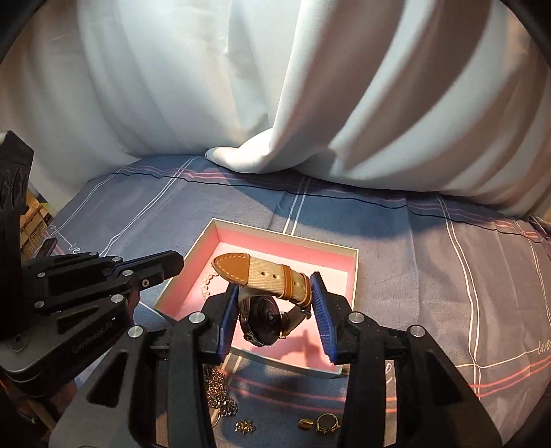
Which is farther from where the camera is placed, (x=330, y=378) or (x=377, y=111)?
(x=377, y=111)

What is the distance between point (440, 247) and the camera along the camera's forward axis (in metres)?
0.270

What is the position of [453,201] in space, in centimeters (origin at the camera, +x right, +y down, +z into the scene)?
(39.1, -4.8, 34.0)

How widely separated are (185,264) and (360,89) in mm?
292

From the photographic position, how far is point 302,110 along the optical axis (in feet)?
0.698

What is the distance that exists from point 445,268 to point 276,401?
29.4 centimetres

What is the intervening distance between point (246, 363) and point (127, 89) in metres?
0.545

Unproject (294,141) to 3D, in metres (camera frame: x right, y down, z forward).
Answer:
(0.027, -0.111, 0.272)

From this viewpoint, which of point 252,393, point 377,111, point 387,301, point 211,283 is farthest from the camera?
point 211,283

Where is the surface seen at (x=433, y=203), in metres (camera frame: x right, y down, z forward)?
(0.325, -0.041, 0.342)

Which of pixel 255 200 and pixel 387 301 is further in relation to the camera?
pixel 255 200

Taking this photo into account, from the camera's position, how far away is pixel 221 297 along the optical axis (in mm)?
96

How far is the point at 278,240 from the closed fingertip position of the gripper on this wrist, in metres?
0.142

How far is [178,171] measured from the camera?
1.583 feet

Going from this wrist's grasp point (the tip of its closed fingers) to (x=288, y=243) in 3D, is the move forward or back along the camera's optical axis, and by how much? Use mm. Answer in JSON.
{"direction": "forward", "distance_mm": 139}

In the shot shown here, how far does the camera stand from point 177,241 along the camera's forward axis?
12.51 inches

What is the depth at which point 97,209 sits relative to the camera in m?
0.410

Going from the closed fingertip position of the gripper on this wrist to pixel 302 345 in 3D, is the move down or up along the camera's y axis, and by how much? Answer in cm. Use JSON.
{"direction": "down", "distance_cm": 9.8}

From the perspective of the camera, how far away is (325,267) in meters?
0.278

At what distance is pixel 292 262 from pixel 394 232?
172 mm

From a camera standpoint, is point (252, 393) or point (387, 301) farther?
point (387, 301)

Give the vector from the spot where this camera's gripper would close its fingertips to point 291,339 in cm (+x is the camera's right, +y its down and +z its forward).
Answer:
(1.8, 9.3, 8.2)

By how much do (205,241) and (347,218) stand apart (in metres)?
0.223

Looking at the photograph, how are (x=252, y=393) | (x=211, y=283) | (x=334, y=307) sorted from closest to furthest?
(x=334, y=307) < (x=252, y=393) < (x=211, y=283)

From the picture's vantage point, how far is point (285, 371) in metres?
0.183

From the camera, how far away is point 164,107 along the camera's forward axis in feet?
1.199

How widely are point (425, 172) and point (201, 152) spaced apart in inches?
20.07
